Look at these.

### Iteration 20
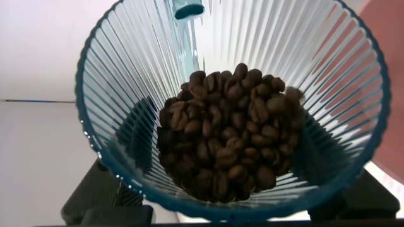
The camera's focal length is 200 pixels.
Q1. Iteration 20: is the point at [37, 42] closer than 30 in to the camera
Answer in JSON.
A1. {"result": true}


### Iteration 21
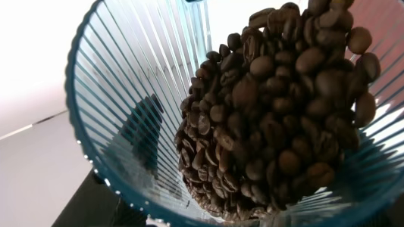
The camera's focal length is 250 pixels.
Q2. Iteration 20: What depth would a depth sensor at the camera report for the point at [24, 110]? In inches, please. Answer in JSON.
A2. {"result_in": 16.2}

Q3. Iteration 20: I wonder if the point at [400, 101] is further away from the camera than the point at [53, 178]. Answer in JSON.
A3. {"result": false}


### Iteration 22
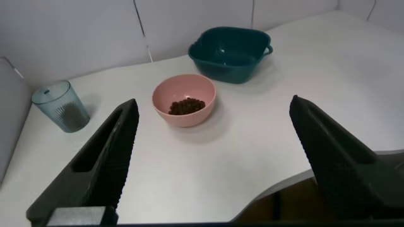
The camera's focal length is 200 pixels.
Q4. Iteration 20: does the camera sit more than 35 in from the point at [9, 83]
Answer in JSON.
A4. {"result": false}

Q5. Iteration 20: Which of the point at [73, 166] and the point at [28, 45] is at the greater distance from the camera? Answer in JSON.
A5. {"result": "point at [73, 166]"}

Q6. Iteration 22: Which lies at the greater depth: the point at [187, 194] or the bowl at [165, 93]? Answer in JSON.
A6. {"result": "bowl at [165, 93]"}

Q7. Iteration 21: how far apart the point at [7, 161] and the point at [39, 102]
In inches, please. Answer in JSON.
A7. {"result_in": 5.0}

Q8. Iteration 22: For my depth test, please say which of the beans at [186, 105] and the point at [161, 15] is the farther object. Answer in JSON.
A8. {"result": "point at [161, 15]"}

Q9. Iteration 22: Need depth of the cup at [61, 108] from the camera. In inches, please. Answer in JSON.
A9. {"result_in": 17.6}

